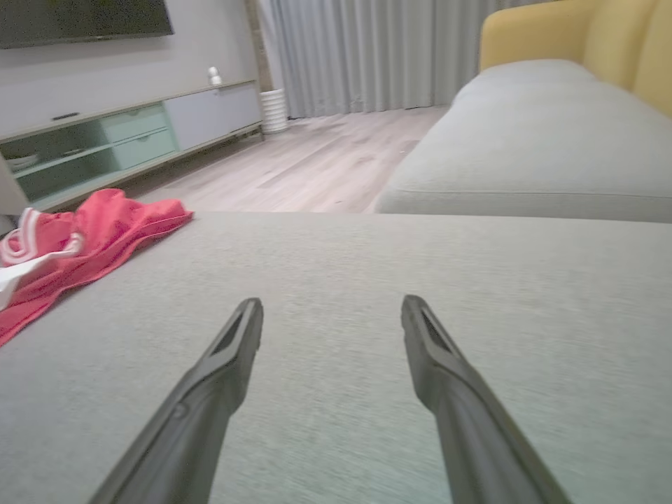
How far off is the garment located at (89, 241) from whoever took this picture? I need it in cm.
41
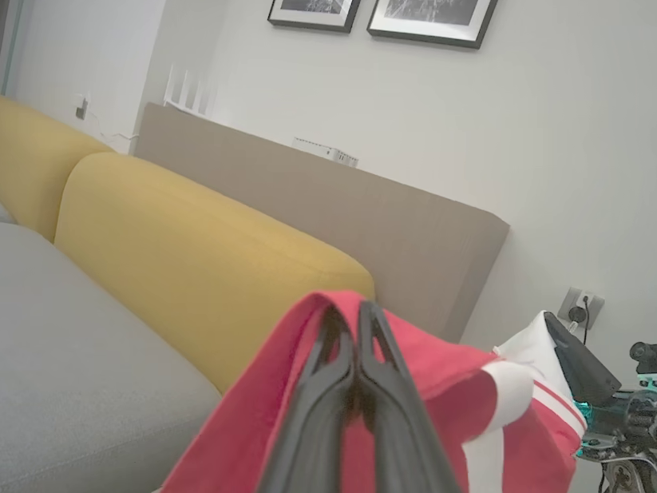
How far off is the yellow backrest located at (186, 254) from whoever took this picture? I need it in cm.
102
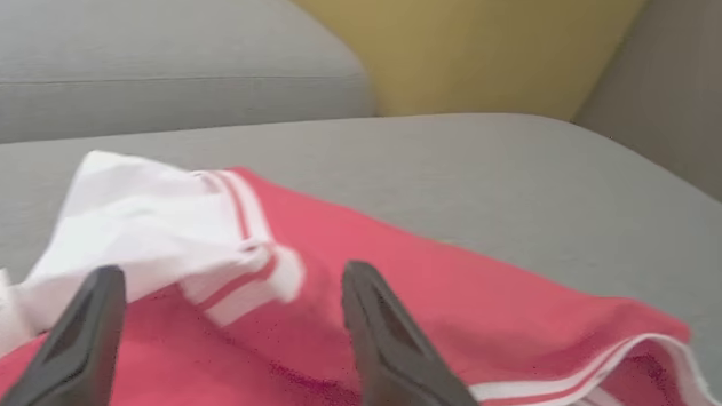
How far off is point (32, 92) from whoever took this picture? I need it in cm.
47
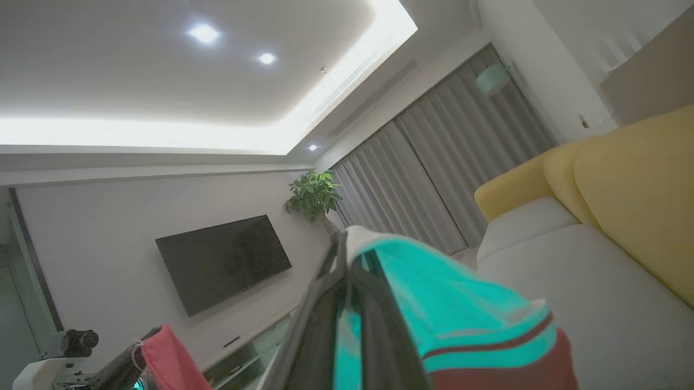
How far off is point (539, 36) from whoever took this picture? I need it in cm.
159
